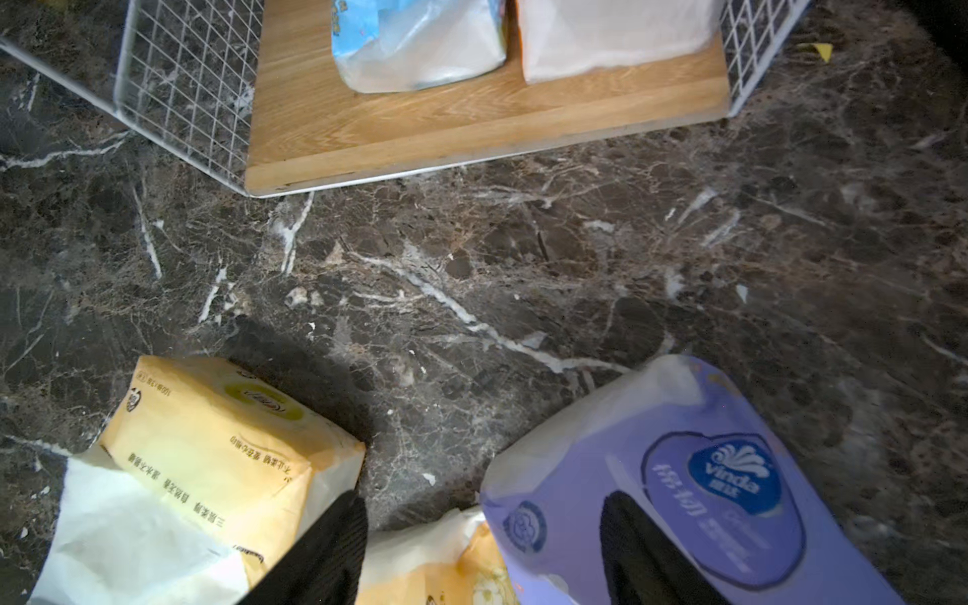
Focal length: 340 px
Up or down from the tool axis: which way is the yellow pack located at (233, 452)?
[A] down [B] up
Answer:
[A]
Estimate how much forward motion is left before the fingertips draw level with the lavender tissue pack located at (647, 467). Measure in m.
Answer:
0.016 m
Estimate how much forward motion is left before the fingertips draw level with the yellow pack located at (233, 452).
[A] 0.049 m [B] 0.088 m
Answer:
[A]
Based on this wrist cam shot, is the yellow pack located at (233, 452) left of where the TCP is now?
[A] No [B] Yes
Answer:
[B]
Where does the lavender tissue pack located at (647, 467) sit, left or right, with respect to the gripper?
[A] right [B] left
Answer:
[A]
